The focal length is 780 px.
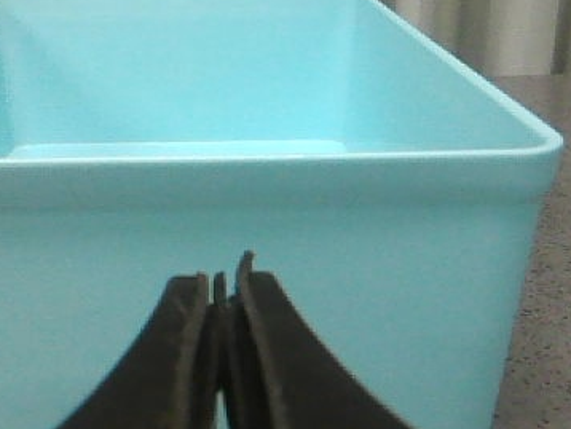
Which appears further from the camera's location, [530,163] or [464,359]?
[464,359]

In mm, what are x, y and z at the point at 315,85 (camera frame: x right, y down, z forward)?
(19, -84, 504)

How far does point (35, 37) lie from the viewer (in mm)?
478

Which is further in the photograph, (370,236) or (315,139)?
(315,139)

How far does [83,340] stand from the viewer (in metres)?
0.221

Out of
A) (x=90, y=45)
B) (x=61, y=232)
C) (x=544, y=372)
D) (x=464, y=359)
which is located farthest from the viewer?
(x=90, y=45)

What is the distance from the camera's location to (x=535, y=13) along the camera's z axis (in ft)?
2.275

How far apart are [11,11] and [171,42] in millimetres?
102

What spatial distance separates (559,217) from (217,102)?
216 mm

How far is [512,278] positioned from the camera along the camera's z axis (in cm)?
22.4

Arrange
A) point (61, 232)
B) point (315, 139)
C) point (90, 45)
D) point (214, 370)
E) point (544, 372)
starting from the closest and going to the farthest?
point (214, 370) → point (61, 232) → point (544, 372) → point (90, 45) → point (315, 139)

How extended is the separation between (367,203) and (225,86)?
12.20 inches

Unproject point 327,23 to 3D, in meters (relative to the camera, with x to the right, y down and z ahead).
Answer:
(0.027, -0.121, 0.489)

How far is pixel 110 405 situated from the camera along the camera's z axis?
3.07 inches

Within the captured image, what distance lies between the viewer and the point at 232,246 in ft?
0.690

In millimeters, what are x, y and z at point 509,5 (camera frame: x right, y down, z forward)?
(196, -184, 694)

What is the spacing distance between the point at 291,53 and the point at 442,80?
0.658 ft

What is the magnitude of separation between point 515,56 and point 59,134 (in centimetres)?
41.8

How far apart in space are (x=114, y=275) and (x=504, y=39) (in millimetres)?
578

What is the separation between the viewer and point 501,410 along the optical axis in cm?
27.3

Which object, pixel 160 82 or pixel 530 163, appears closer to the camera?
pixel 530 163

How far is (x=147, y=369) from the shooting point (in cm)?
8.7

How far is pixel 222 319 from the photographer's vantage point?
12.0 cm
